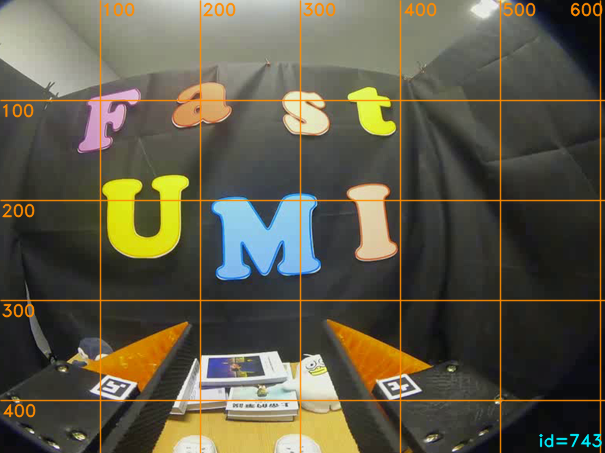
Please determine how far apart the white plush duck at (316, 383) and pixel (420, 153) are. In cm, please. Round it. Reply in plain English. 100 cm or so.
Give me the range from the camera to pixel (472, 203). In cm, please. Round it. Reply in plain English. 75 cm, roughly.
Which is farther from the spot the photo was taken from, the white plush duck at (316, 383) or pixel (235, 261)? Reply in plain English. Probably pixel (235, 261).
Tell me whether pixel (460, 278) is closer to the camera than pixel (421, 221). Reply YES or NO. YES.
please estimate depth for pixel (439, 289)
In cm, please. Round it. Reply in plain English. Estimated at 85 cm.
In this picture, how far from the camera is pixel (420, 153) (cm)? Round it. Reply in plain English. It's about 95 cm away.
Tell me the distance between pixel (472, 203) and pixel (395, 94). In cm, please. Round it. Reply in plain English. Roughly 67 cm.
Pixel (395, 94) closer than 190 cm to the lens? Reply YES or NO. YES.
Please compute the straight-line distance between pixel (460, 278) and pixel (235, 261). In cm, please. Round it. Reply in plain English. It comes to 81 cm.
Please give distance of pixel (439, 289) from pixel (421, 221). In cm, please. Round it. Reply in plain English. Somewhere around 31 cm.
